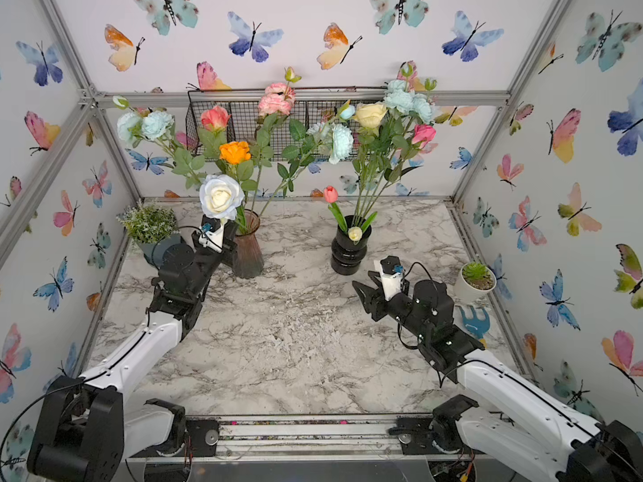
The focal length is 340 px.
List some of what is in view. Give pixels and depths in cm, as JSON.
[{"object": "orange flower", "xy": [235, 152], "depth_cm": 81.4}, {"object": "green artificial bush plant", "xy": [148, 224], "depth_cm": 93.4}, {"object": "black ribbed vase", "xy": [350, 241], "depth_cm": 78.8}, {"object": "red tulip flower", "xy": [331, 194], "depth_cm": 82.3}, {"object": "yellow rose flower", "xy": [369, 115], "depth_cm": 78.5}, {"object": "magenta rose flower", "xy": [424, 133], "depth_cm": 78.2}]
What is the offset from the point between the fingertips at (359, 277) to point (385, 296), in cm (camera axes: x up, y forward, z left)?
-2.7, -9.9, -3.2
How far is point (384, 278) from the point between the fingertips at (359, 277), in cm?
11.3
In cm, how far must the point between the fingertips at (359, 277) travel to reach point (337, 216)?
17.7
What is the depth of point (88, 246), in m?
1.000
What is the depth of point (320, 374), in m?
0.848
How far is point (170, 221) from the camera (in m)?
1.000
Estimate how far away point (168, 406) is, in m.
0.667
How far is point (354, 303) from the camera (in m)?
0.970
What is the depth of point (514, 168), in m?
0.964
